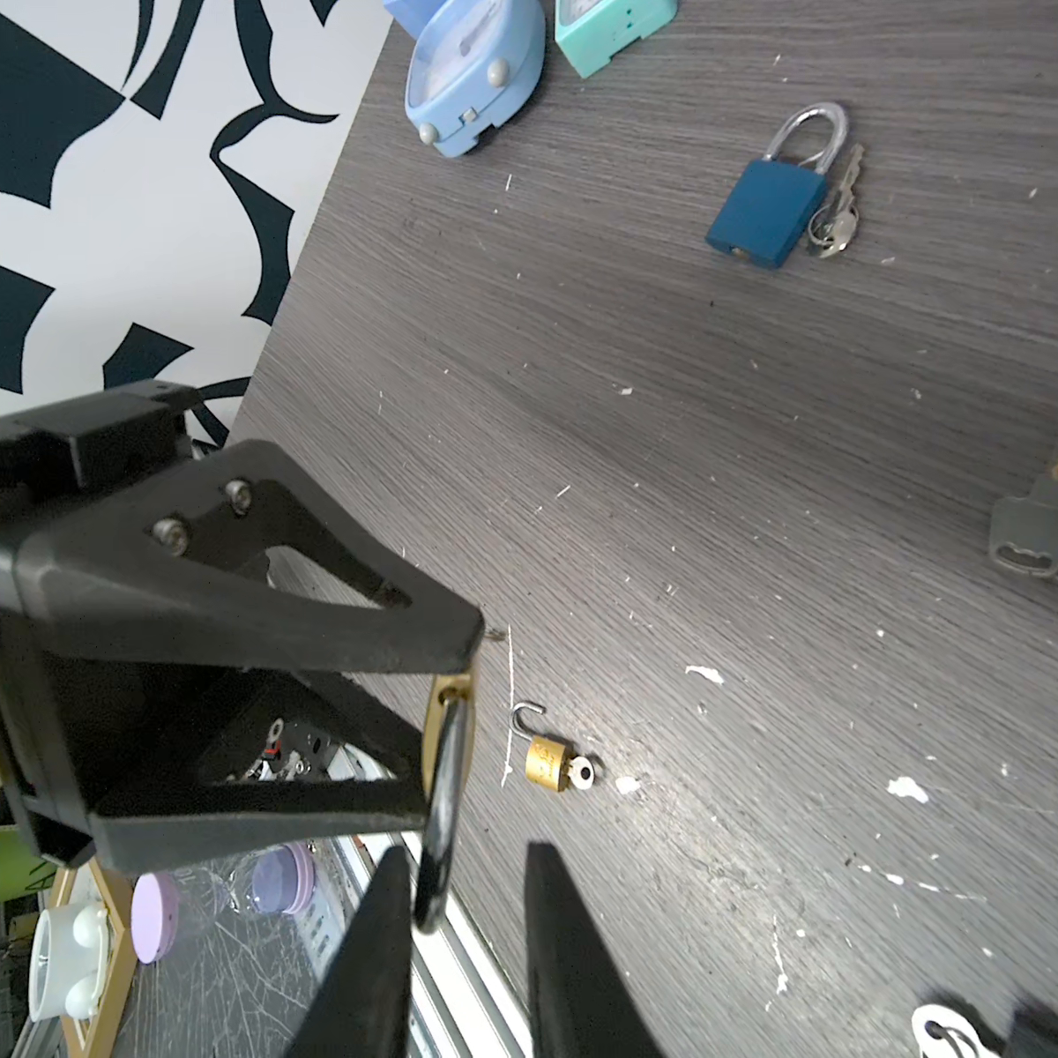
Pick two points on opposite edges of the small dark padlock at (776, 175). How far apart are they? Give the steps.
Physical size ≈ 3.6 cm
Edge pixels: (752, 161), (821, 202)
Apparent size = √((821 - 752)² + (202 - 161)²) = 80 px
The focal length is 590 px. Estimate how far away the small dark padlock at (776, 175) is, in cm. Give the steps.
Depth = focal length × physical size / apparent size = 590 × 3.6 / 80 = 26.6 cm
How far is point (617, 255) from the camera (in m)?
0.319
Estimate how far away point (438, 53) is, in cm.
38.4
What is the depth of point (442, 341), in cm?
40.7
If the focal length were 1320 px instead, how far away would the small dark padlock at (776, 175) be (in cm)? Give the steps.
Depth = focal length × physical size / apparent size = 1320 × 3.6 / 80 = 59.4 cm
